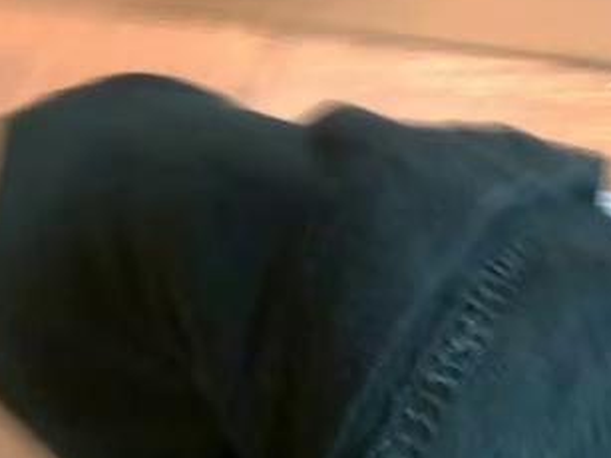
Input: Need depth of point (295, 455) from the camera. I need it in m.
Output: 0.077m
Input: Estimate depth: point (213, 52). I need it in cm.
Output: 49.1cm
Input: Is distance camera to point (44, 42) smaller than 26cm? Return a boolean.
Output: False
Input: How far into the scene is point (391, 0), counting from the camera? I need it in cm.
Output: 46.9cm
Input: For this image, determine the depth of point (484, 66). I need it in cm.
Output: 52.2cm
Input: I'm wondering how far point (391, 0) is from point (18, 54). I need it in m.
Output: 0.276m
